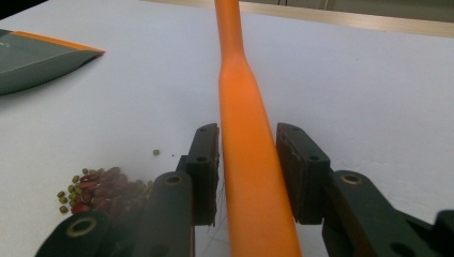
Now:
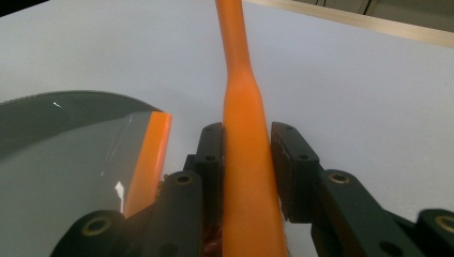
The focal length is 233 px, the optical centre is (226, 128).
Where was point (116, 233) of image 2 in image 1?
on the gripper
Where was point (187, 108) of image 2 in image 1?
[115, 108]
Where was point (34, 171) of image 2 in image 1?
out of view
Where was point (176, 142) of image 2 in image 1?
[100, 140]
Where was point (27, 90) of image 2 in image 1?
out of view
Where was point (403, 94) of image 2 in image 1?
[318, 73]
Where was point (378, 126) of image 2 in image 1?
[290, 103]
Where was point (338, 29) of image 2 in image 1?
[269, 22]
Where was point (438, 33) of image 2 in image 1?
[364, 17]
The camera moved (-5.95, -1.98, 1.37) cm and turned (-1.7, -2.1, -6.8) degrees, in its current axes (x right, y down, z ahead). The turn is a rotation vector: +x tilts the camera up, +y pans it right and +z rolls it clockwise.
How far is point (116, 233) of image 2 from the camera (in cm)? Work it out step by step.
In image 1: it moves with the camera, so can't triangulate
Depth by eye: about 5.5 cm
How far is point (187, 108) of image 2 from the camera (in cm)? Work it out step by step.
In image 1: (115, 108)
Lens distortion: small
Corrected for the turn = (115, 108) rotated by (1.7, 2.1, 6.8) degrees = (128, 89)
Disparity in x = 128 - 187 = -59 px
Pixels from centre = 128 - 226 = -98 px
Depth = (focal length * move right - pixels from centre * move ahead) / disparity = (233 * (-5.95) - (-98) * 1.37) / (-59) = (-1386.35 - (-134.26)) / (-59) = -1252.09 / (-59) = 21.2 cm
